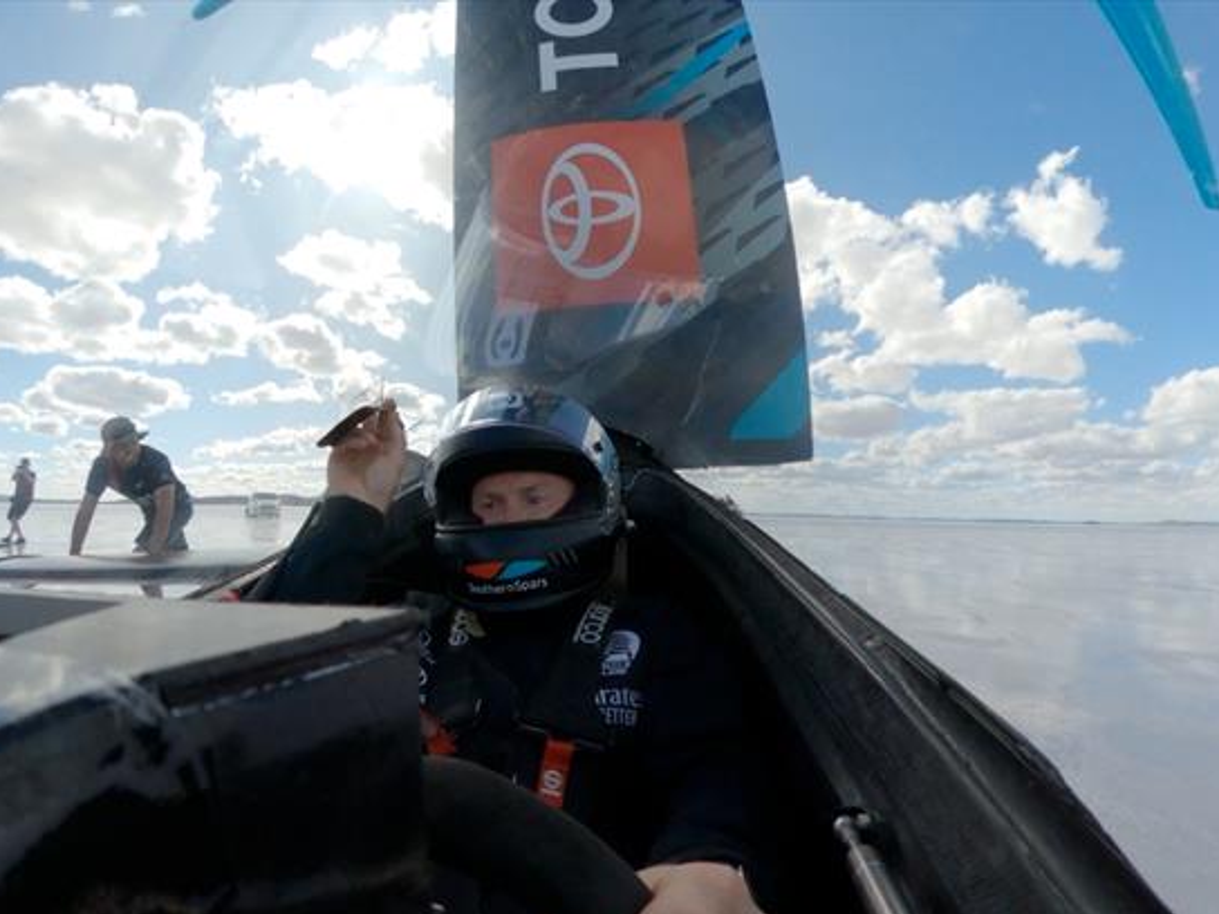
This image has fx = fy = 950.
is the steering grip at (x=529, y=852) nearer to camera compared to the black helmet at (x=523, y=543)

Yes.

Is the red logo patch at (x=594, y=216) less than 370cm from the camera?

Yes.

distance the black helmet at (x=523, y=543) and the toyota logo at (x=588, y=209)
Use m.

They're about 1.343m apart.

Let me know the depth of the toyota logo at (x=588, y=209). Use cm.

Roughly 235.0cm from the viewpoint.

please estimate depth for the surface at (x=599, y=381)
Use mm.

Maybe 2265mm.

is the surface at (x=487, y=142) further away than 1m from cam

Yes.

